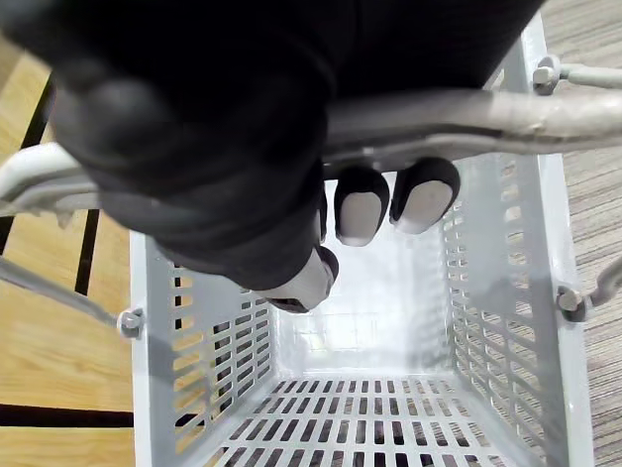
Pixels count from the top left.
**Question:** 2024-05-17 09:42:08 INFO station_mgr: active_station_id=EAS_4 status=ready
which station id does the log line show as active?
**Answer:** The active station id is EAS_4.

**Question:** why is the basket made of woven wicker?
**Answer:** It isn't wicker, it's pale plastic with slotted sides.

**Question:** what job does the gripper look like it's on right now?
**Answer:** Handling a plastic basket

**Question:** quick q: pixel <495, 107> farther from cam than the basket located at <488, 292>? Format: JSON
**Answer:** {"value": false}

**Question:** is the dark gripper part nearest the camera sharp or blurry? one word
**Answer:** Blurry

